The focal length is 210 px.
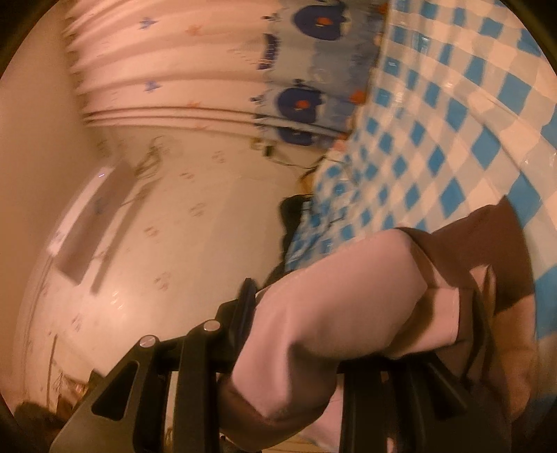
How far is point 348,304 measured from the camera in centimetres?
6.1

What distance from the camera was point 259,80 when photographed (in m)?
0.810

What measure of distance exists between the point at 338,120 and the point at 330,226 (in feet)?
1.690

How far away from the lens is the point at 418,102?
0.360 m

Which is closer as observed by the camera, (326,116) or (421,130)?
(421,130)

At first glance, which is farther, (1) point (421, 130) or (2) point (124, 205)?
(2) point (124, 205)

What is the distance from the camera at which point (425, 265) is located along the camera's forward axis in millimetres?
65

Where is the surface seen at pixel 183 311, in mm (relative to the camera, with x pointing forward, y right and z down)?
(984, -498, 405)

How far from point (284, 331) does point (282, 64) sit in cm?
101.7

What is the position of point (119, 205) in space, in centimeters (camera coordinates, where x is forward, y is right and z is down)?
(119.9, -113.8, -19.7)

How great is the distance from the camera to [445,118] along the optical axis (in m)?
0.273

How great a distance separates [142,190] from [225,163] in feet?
2.199

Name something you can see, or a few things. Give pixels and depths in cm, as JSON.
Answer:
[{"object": "garment", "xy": [334, 314], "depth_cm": 6.0}]

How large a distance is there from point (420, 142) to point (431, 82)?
0.505 ft

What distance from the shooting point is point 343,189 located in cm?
82.1

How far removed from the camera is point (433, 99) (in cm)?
29.7

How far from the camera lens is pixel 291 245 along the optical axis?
93.8cm

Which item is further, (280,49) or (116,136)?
(116,136)
